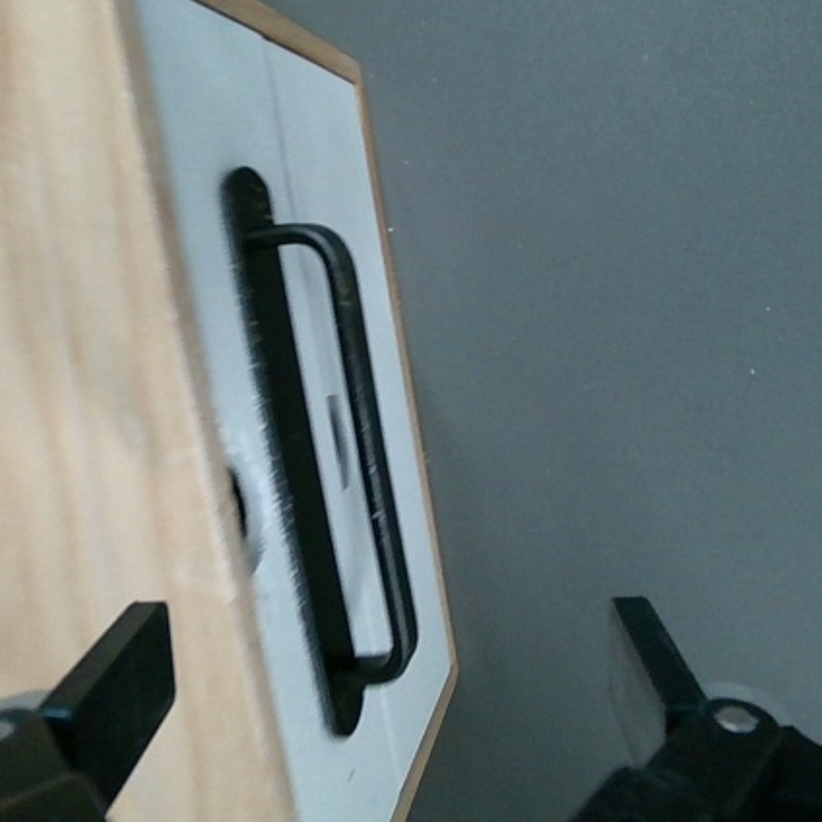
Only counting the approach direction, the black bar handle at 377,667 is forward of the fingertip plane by 11 cm.
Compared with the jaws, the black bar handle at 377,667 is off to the left.
